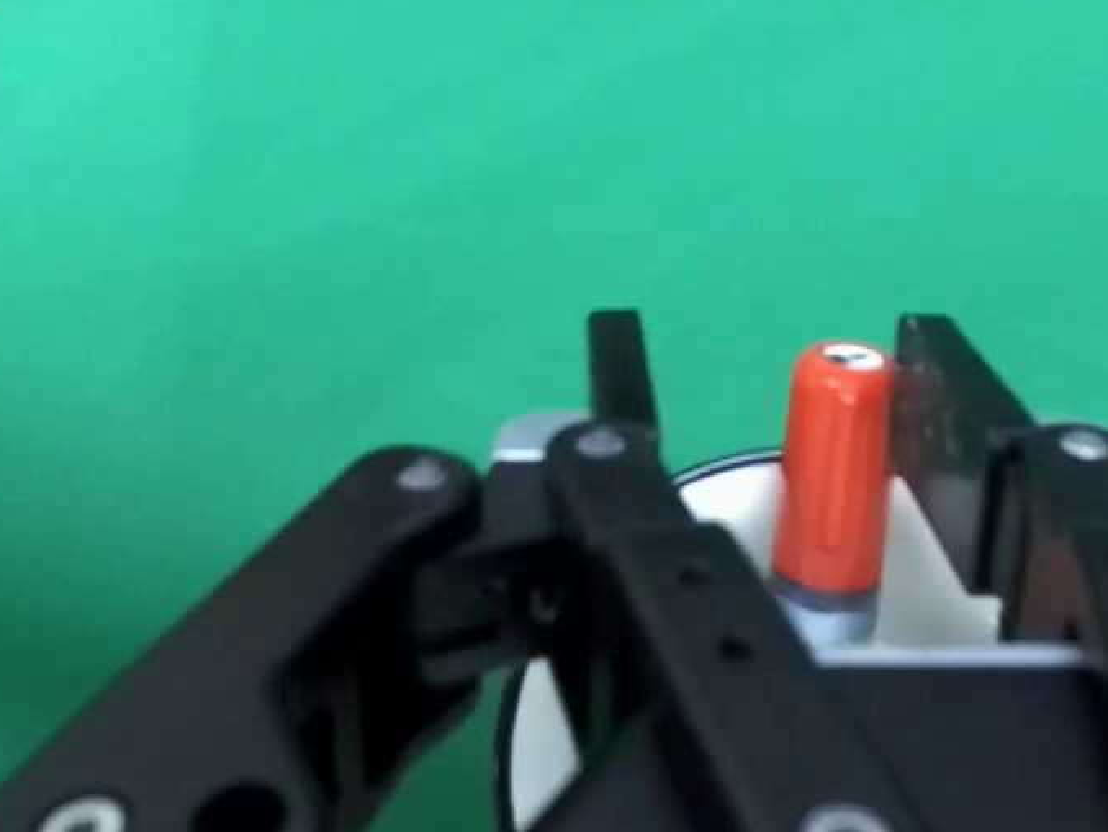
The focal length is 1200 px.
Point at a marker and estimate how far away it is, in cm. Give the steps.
Location: (825, 541)
Opposite edges: (784, 491), (887, 500)
Apparent size = √((887 − 784)² + (500 − 491)²) = 103 px
True size ≈ 1.4 cm
Distance = focal length × true size ÷ apparent size = 1200 × 1.4 ÷ 103 = 16.3 cm
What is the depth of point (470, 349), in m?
0.317
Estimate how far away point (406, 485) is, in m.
0.116
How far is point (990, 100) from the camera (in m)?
0.328
